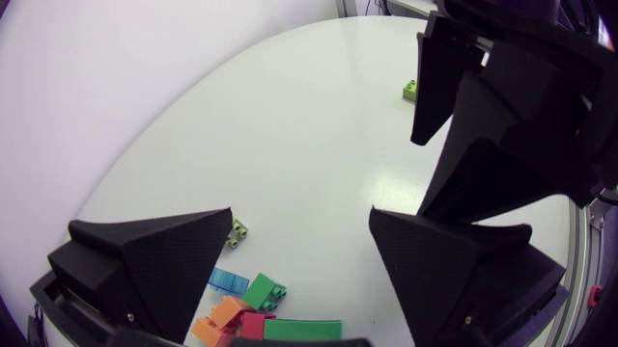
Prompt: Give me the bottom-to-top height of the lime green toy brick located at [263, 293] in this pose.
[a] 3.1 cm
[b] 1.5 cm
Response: [a]

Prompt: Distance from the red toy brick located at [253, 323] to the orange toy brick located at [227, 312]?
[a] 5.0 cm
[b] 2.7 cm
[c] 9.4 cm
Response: [b]

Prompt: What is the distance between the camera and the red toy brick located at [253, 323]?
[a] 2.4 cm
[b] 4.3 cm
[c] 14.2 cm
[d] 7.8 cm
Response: [c]

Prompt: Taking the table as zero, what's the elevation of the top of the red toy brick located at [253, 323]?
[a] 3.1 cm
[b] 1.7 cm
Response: [a]

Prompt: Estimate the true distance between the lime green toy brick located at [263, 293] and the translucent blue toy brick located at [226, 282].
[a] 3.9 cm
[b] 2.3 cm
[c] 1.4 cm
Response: [a]

